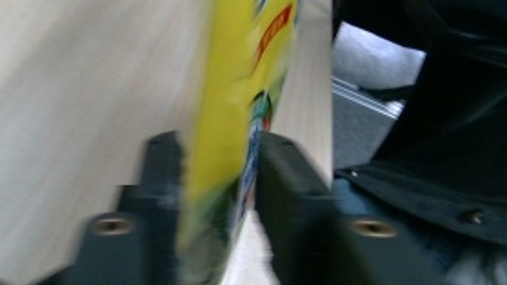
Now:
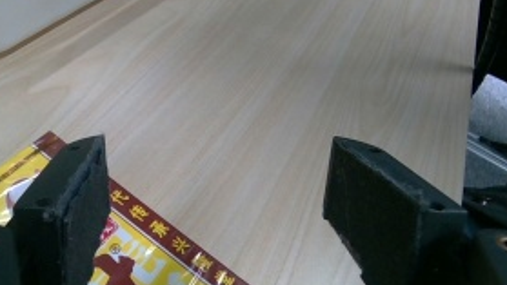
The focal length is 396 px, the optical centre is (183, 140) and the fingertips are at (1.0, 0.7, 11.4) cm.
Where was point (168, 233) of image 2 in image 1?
out of view
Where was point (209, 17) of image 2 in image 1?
[26, 27]
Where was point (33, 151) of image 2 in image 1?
out of view
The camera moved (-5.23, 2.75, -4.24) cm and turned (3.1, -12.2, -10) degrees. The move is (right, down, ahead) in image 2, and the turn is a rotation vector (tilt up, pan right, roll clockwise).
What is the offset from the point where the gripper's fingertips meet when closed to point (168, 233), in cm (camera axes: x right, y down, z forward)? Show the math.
Same point in image 1: out of view, so can't triangulate
Depth: about 16.2 cm
Right of the camera = (x - centre x) * depth / focal length = (168 - 183) * 16.2 / 396 = -0.6 cm
Down from the camera = (y - centre y) * depth / focal length = (233 - 140) * 16.2 / 396 = 3.8 cm
Offset = (right, down, depth) - fingertips = (-0.6, 3.8, 16.2) - (1.0, 0.7, 11.4) = (-1.6, 3.1, 4.8) cm
Would the fingertips close on that exact spot? no
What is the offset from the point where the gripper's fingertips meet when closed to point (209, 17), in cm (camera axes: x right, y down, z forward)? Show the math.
Same point in image 1: (26, 27)
Lens distortion: small
Without the rotation = (26, 27) rotated by (-3.1, 12.2, 10) degrees = (137, 38)
Parallax in x = 137 - 209 = -72 px
Pixels from centre = 137 - 183 = -46 px
Depth = (focal length * move right - pixels from centre * move ahead) / parallax = (396 * (-5.23) - (-46) * (-4.24)) / (-72) = (-2071.08 - 195.04) / (-72) = -2266.12 / (-72) = 31.5 cm
Right of the camera = (x - centre x) * depth / focal length = (209 - 183) * 31.5 / 396 = 2.1 cm
Down from the camera = (y - centre y) * depth / focal length = (17 - 140) * 31.5 / 396 = -9.8 cm
Offset = (right, down, depth) - fingertips = (2.1, -9.8, 31.5) - (1.0, 0.7, 11.4) = (1.1, -10.5, 20.1) cm
Would the fingertips close on that exact spot? no
